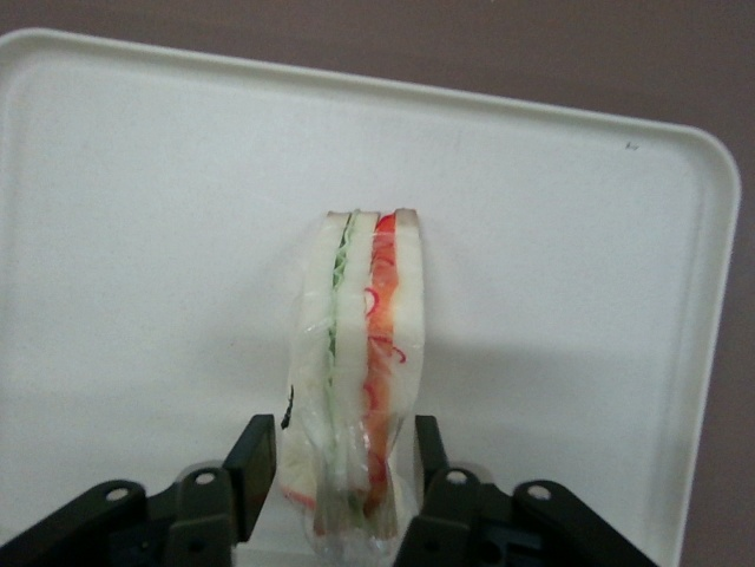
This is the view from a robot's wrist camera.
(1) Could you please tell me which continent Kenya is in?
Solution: Kenya is in Africa.
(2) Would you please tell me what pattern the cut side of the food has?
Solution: It has lengthwise stripes of white bread with green and red layers between them.
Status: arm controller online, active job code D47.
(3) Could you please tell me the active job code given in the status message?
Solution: The active job code is D47.
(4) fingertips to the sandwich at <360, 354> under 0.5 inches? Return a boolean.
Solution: false
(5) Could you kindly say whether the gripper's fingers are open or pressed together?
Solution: Open, with a gap between them
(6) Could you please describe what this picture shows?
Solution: A wrapped sandwich with green and red fillings sits on a white tray, with two black gripper fingers reaching in from the bottom edge.
